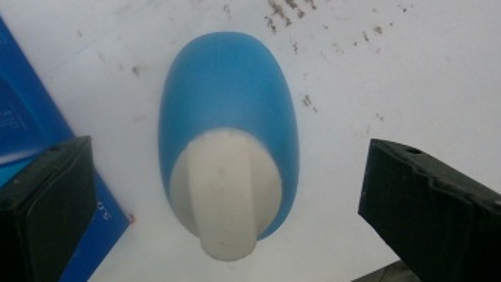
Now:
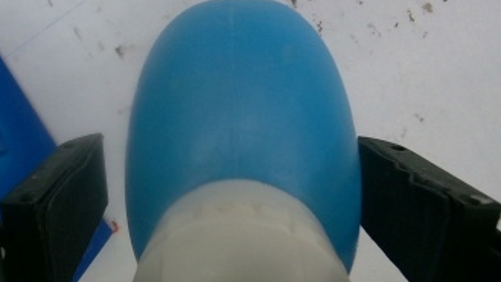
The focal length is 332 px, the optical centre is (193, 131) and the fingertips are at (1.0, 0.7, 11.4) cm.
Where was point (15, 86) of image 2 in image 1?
[51, 100]
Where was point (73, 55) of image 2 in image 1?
[98, 74]
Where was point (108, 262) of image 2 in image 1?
[126, 252]
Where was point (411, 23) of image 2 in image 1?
[367, 42]
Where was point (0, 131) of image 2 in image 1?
[42, 135]
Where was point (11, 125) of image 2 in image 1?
[50, 131]
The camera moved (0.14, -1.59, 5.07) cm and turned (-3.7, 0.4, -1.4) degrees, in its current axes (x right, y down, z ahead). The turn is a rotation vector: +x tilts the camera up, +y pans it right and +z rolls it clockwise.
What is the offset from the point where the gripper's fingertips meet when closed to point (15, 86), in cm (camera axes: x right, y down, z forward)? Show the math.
Same point in image 1: (51, 100)
Lens distortion: small
Without the rotation = (51, 100) rotated by (3.7, -0.4, 1.4) degrees = (48, 75)
Shift in x = 48 − 15 = 33 px
Pixels from centre = 48 − 193 = -145 px
Depth = (focal length × move right − pixels from centre × move ahead) / shift = (332 × 0.14 − (-145) × 5.07) / 33 = (46.48 − (-735.15)) / 33 = 781.63 / 33 = 23.7 cm
Right of the camera = (x − centre x) × depth / focal length = (15 − 193) × 23.7 / 332 = -12.7 cm
Down from the camera = (y − centre y) × depth / focal length = (86 − 131) × 23.7 / 332 = -3.2 cm
Offset = (right, down, depth) − fingertips = (-12.7, -3.2, 23.7) − (1.0, 0.7, 11.4) = (-13.7, -3.9, 12.3) cm
Between the fingers? no
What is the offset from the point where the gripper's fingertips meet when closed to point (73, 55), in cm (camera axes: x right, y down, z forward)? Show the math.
Same point in image 1: (98, 74)
Lens distortion: small
Without the rotation = (98, 74) rotated by (3.7, -0.4, 1.4) degrees = (96, 49)
Shift in x = 96 − 73 = 23 px
Pixels from centre = 96 − 193 = -97 px
Depth = (focal length × move right − pixels from centre × move ahead) / shift = (332 × 0.14 − (-97) × 5.07) / 23 = (46.48 − (-491.79)) / 23 = 538.27 / 23 = 23.4 cm
Right of the camera = (x − centre x) × depth / focal length = (73 − 193) × 23.4 / 332 = -8.5 cm
Down from the camera = (y − centre y) × depth / focal length = (55 − 131) × 23.4 / 332 = -5.4 cm
Offset = (right, down, depth) − fingertips = (-8.5, -5.4, 23.4) − (1.0, 0.7, 11.4) = (-9.5, -6.1, 12.0) cm
Between the fingers? no
